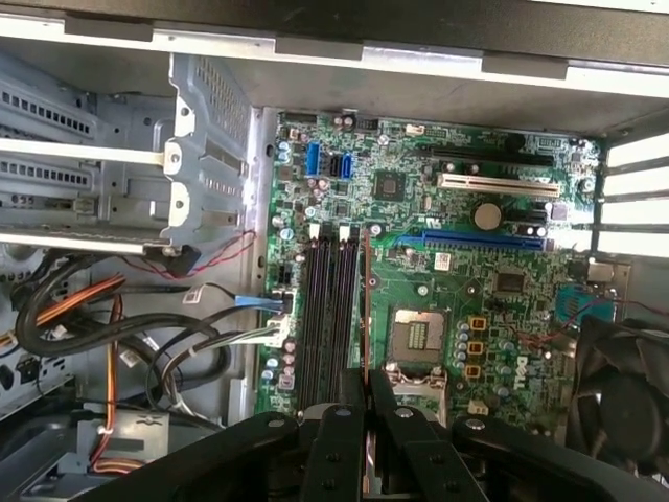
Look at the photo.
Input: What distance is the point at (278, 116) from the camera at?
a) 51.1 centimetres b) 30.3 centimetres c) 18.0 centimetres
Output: b
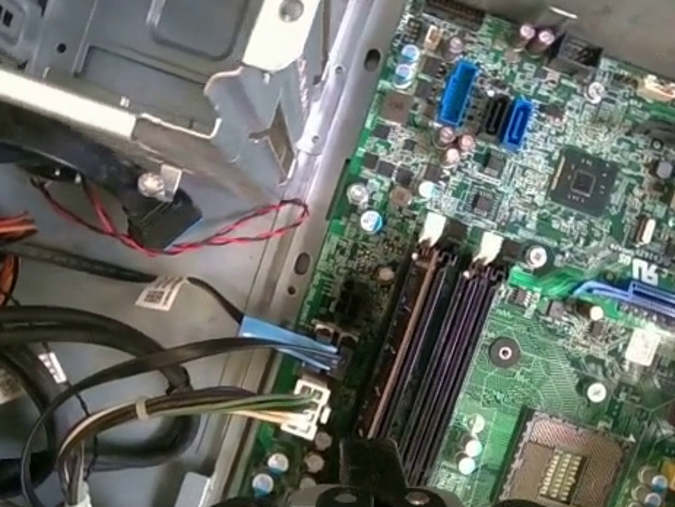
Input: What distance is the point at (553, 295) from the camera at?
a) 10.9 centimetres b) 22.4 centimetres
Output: b
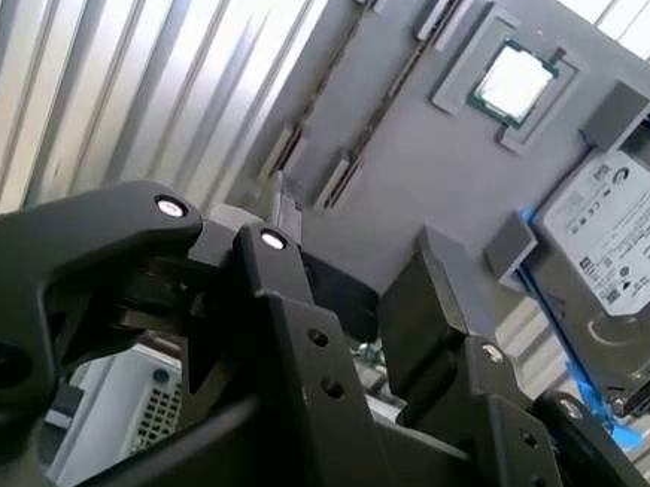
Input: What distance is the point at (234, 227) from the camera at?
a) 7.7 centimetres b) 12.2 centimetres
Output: b
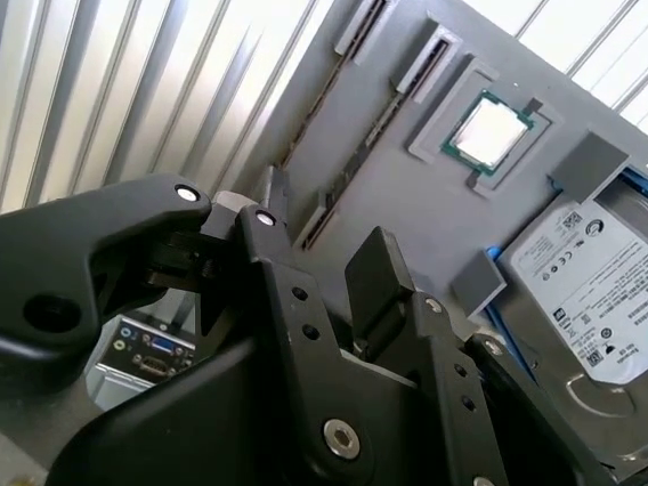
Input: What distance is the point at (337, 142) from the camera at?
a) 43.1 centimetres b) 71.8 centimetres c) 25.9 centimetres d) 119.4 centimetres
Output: c
